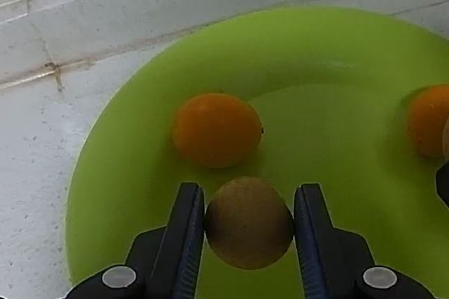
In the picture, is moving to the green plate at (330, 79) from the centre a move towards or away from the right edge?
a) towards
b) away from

a)

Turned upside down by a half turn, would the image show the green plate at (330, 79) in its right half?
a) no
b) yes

a)

